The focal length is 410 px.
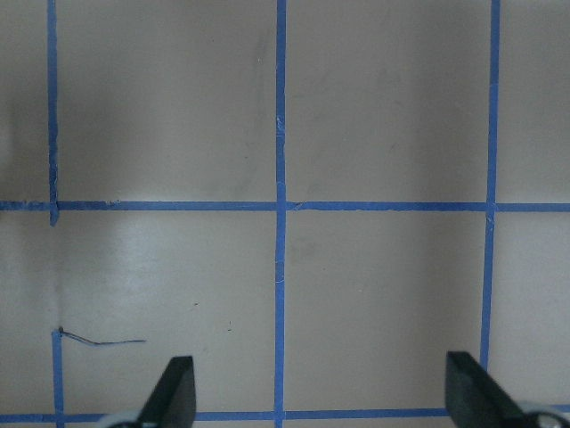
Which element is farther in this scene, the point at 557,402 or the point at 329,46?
the point at 557,402

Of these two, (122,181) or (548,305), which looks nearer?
(122,181)

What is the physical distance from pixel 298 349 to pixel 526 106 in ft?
1.234

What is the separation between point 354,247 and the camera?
1.531 feet

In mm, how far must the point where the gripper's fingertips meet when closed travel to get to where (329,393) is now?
352

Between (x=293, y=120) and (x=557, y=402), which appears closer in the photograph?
(x=293, y=120)

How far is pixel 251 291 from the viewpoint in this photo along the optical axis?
465 mm

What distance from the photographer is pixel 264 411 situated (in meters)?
0.475

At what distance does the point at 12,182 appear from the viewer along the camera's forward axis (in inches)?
17.52

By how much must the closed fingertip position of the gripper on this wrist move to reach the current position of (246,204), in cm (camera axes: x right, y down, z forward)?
(-5.7, -6.8, 29.8)

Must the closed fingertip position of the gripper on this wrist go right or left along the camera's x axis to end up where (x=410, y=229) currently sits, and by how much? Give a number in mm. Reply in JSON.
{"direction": "right", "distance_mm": 127}

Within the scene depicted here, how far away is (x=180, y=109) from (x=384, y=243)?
0.269m

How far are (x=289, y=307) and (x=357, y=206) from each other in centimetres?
13.7

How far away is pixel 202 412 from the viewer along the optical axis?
47.2 centimetres

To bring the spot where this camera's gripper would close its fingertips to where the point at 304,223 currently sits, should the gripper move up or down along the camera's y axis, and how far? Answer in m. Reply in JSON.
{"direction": "up", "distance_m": 0.047}

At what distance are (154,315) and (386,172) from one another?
303mm

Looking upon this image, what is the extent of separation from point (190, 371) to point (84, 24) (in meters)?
0.432

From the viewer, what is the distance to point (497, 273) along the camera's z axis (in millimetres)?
476

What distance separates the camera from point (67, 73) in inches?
17.30

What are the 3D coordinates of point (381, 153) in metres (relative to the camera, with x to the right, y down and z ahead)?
(0.105, -0.067, 0.461)

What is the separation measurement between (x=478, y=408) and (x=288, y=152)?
0.362 metres

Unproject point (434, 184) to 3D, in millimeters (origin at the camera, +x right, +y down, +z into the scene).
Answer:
(165, -34, 466)

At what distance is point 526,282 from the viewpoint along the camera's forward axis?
47.9 centimetres

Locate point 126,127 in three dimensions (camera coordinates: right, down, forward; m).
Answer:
(-0.172, -0.093, 0.446)

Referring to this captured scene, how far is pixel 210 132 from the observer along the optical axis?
45.1cm
